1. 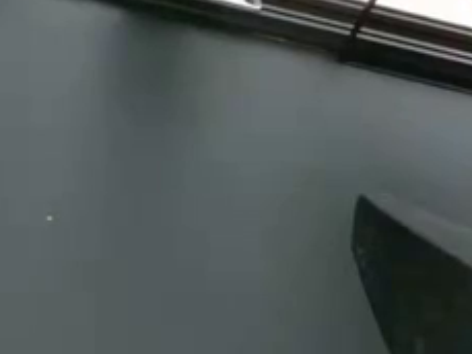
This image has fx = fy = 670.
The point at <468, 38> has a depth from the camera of 656 millimeters.
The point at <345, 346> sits 386 millimeters from the camera.
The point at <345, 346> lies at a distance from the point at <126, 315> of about 120 millimeters.
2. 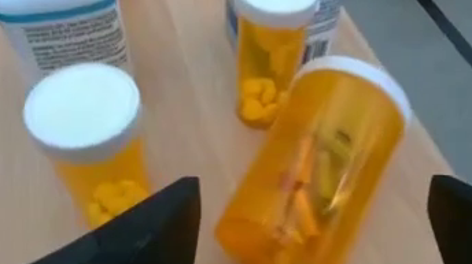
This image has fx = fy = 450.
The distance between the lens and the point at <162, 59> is 198 millimeters.
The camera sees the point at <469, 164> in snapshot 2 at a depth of 1324 millimeters.
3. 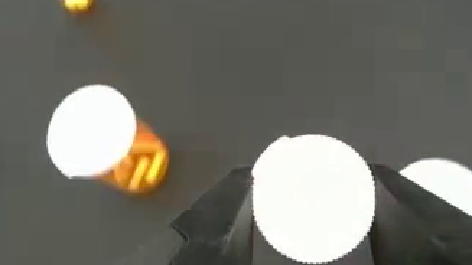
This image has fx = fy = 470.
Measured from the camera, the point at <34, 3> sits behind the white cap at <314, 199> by 267 millimeters.
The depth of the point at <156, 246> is 68 millimeters.
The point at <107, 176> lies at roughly 253 millimeters from the camera.
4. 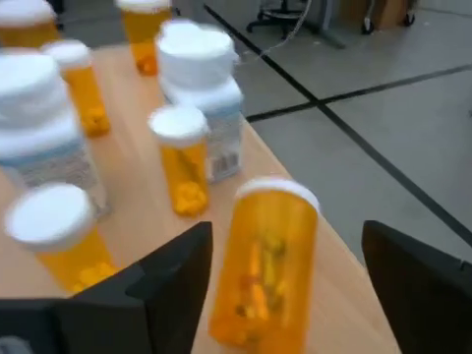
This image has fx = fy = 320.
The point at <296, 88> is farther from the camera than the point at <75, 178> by 2042 millimeters.
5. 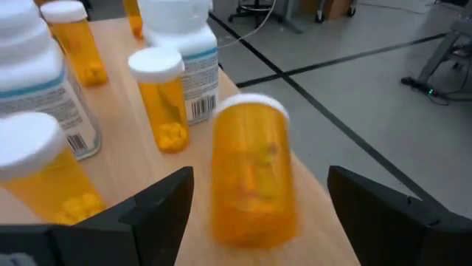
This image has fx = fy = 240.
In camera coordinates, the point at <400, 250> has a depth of 65 millimeters.
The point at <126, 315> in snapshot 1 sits 349 millimeters from the camera.
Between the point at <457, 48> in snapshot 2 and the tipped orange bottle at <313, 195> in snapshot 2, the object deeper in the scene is the point at <457, 48> in snapshot 2.
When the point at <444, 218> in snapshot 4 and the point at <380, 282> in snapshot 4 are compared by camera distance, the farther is the point at <444, 218> in snapshot 4.
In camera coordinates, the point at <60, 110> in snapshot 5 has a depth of 121 millimeters.
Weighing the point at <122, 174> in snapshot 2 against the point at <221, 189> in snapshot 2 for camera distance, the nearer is the point at <122, 174> in snapshot 2.
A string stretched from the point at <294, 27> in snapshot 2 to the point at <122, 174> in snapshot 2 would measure 67 millimeters.
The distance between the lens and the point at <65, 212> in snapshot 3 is 301 millimeters.
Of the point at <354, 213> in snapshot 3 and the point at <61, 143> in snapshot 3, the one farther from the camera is the point at <61, 143> in snapshot 3.
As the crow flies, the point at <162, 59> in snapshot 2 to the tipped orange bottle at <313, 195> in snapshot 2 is 106 millimeters.
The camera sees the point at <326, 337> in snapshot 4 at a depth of 142 millimeters.
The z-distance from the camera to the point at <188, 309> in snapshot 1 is 365 millimeters.
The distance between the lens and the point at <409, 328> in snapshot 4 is 76 millimeters.
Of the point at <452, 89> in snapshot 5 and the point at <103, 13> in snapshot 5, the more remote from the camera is the point at <103, 13> in snapshot 5.
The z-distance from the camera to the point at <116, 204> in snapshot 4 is 195 millimeters.
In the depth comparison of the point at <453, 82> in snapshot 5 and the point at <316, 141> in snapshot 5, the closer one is the point at <316, 141> in snapshot 5.
